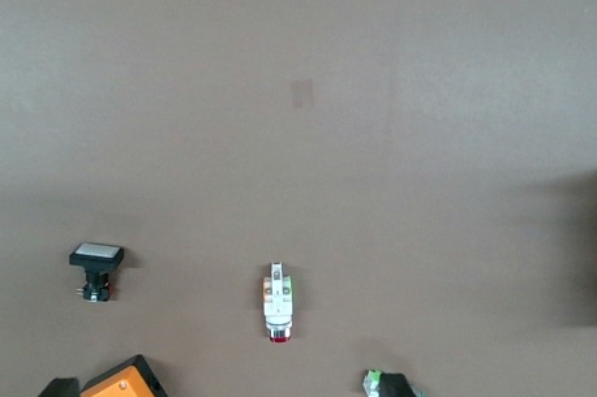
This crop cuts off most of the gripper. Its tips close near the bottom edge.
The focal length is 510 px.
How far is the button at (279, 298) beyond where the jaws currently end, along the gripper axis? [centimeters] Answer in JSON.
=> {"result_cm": 36.3}
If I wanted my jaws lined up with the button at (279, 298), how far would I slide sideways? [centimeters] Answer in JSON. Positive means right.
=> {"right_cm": 2.5}
